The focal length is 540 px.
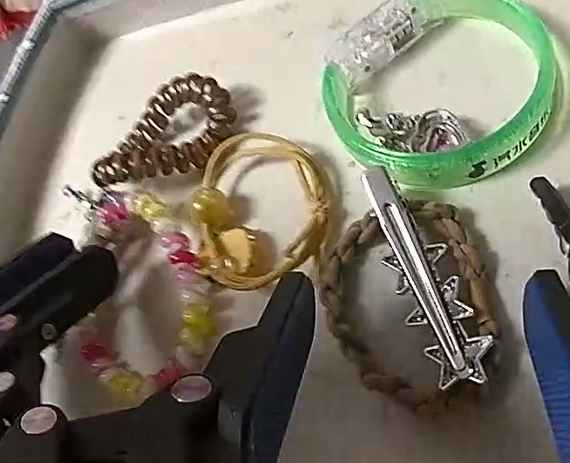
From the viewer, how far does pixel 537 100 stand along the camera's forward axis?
0.434 ft

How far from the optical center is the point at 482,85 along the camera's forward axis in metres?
0.158

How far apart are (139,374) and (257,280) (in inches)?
2.16

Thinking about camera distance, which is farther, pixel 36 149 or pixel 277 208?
pixel 36 149

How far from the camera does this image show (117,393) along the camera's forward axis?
172mm

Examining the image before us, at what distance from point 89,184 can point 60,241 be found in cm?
4.5

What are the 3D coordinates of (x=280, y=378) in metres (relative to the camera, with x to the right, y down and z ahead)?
(-0.002, 0.027, 0.095)

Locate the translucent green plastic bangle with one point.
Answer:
[439,88]

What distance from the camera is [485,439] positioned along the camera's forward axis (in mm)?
121

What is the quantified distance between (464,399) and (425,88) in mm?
99

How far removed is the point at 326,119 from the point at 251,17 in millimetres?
76

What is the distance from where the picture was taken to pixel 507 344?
0.127 meters

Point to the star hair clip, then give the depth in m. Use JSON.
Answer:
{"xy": [430, 298], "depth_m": 0.129}

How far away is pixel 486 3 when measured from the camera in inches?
6.18

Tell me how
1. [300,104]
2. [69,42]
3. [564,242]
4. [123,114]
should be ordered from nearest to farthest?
[564,242], [300,104], [123,114], [69,42]

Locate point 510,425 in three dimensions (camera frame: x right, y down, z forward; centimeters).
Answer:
(5.3, 5.0, 12.0)

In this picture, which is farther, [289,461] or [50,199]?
[50,199]

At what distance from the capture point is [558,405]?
0.081 meters

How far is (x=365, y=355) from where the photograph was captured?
14.1 cm
